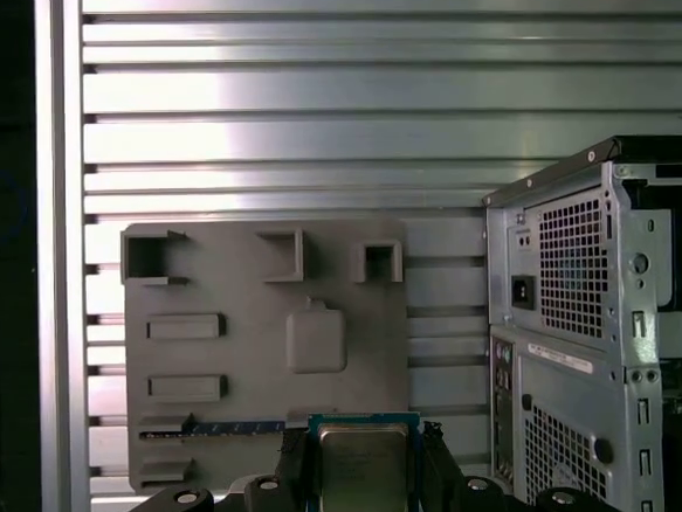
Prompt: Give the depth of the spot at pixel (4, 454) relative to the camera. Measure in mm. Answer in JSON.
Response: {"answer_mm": 1145}

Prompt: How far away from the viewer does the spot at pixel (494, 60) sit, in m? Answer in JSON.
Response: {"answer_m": 0.380}

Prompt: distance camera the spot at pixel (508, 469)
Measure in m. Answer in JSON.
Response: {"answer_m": 0.326}

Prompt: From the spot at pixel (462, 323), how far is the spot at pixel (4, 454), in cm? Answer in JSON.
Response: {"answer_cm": 131.1}

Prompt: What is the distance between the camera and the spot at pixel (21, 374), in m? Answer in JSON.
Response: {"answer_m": 1.156}

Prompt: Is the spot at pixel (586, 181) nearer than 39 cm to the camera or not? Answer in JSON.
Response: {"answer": true}

